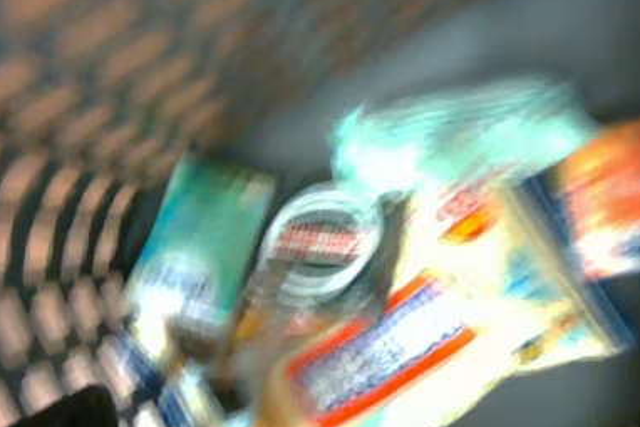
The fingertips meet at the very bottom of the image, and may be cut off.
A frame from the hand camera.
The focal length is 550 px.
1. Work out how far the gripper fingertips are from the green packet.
19.1 cm.
